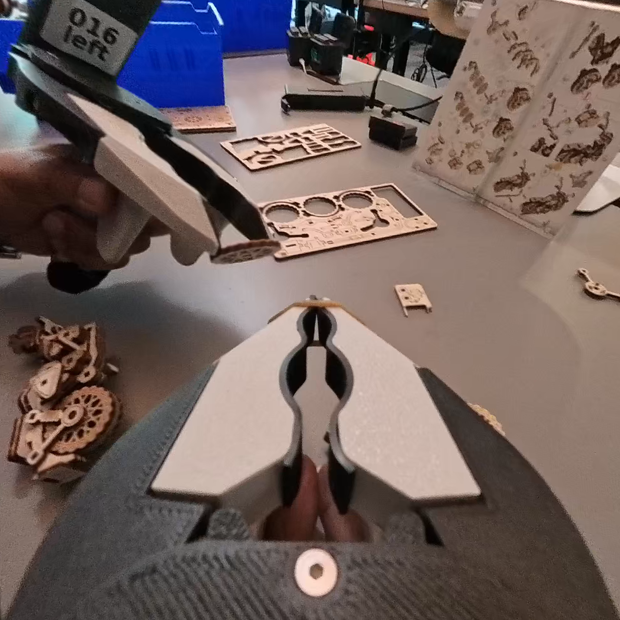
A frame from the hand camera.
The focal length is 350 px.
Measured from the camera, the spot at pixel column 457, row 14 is 39 cm away.
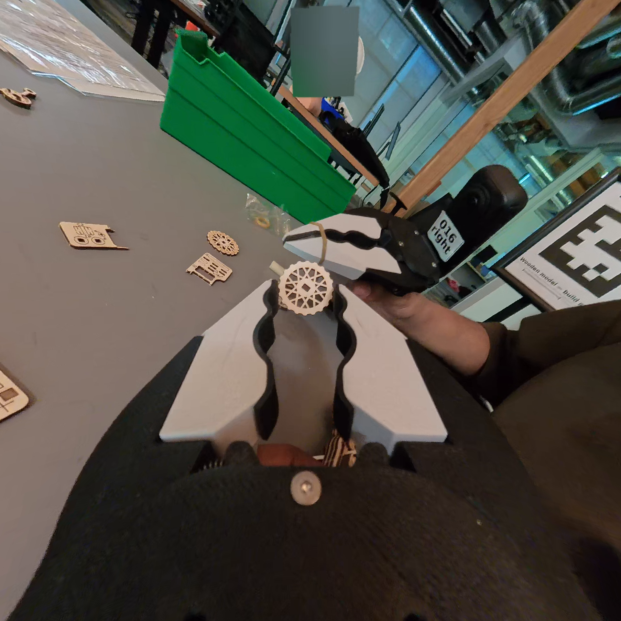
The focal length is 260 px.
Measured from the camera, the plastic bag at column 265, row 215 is 36 cm away.
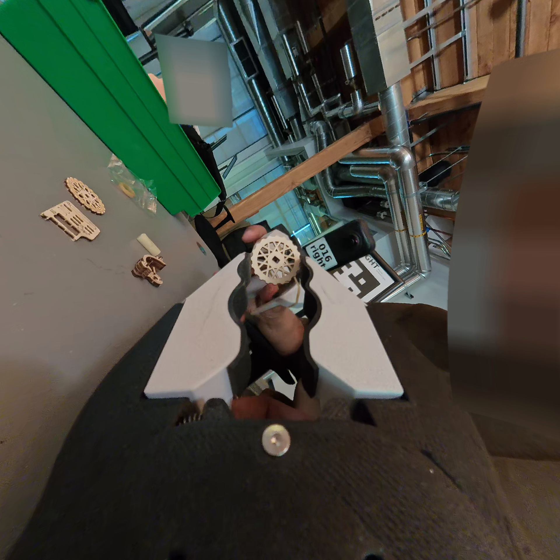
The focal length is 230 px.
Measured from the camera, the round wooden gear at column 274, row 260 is 15 cm away.
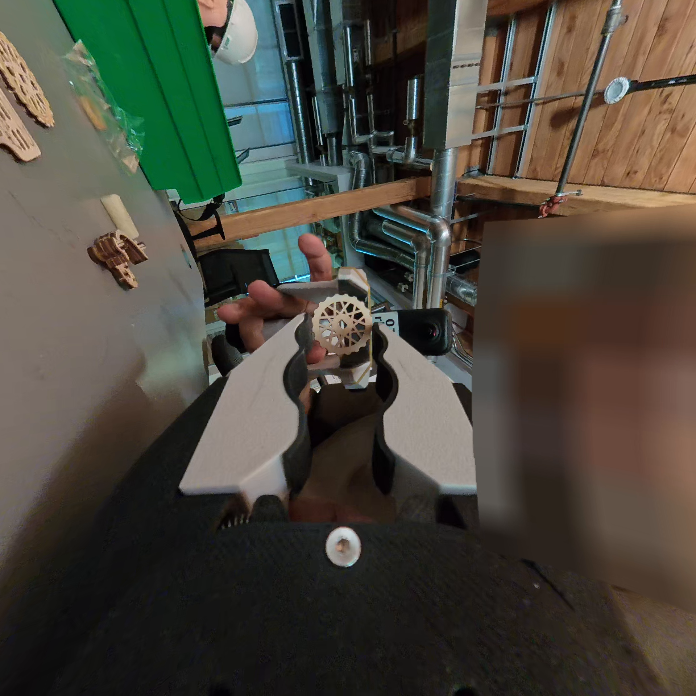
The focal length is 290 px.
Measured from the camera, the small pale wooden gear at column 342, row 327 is 15 cm away.
